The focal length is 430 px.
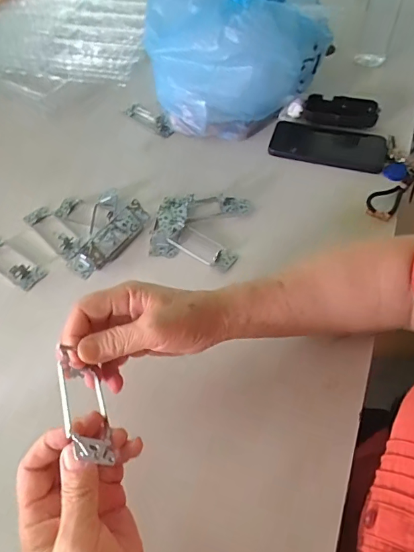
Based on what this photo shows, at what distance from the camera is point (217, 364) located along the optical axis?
457 mm

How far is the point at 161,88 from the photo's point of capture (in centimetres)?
66.2

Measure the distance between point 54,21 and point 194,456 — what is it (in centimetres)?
80.3

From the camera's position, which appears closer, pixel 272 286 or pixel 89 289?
pixel 272 286

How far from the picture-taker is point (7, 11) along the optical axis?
2.707 ft

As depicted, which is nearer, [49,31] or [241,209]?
[241,209]

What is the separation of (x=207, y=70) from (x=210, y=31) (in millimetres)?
49

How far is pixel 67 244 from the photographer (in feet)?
1.786

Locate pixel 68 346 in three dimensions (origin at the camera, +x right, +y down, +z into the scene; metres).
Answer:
(-0.109, 0.056, 0.332)

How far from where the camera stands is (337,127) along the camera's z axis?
0.668 meters

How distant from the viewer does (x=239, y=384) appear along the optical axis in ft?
1.478

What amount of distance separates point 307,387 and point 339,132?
0.421 m

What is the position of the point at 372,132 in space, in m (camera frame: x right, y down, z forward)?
(0.250, -0.216, 0.659)

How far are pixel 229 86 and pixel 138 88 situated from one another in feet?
0.569

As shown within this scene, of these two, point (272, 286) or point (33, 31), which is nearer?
point (272, 286)

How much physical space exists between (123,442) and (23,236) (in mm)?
344

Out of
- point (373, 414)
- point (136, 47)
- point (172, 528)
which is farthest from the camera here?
point (136, 47)

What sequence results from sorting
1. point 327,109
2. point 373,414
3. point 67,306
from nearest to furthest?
point 67,306 → point 373,414 → point 327,109

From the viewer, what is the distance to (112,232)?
0.549 metres

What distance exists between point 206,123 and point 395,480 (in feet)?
1.767

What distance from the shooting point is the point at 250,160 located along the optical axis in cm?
62.6

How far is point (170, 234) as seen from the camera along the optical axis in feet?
1.780

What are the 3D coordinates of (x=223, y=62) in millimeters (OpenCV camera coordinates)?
(22, -294, 602)
